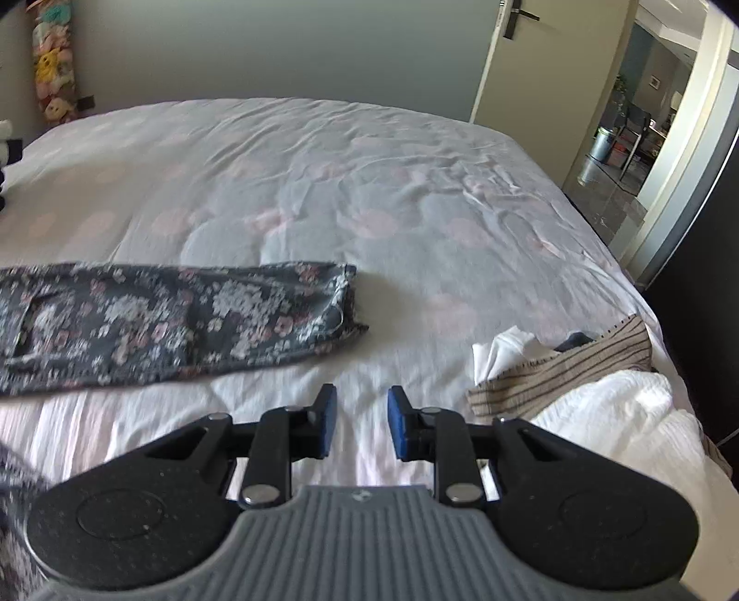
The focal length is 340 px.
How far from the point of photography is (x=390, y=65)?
134.9cm

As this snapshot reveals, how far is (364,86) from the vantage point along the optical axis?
1.432 metres

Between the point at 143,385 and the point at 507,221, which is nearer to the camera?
the point at 143,385

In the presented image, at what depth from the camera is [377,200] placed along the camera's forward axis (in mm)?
519

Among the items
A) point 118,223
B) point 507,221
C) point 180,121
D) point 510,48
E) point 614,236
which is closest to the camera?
point 118,223

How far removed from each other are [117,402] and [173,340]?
0.089m

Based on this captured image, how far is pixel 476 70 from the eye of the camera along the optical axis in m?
1.331

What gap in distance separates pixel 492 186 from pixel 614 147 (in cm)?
347.2

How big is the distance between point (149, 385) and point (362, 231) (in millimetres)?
329

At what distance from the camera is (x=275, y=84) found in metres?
1.404

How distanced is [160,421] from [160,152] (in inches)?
23.34

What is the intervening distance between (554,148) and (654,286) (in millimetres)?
931

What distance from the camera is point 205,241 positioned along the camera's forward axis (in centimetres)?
41.5

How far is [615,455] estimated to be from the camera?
18.7 cm

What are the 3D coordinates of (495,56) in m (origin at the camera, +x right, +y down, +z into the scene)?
(0.609, -1.202, 1.206)

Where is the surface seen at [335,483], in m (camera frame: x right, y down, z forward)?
(-0.025, 0.138, 0.256)

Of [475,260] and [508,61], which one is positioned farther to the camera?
[508,61]

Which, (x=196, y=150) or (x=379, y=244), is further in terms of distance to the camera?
(x=196, y=150)

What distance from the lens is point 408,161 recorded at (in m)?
0.640

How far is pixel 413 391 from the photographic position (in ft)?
1.058

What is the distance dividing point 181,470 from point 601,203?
3.483 meters

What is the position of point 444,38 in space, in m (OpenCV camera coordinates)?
(0.369, -1.296, 1.224)

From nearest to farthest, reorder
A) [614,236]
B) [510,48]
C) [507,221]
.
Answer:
[507,221] → [510,48] → [614,236]
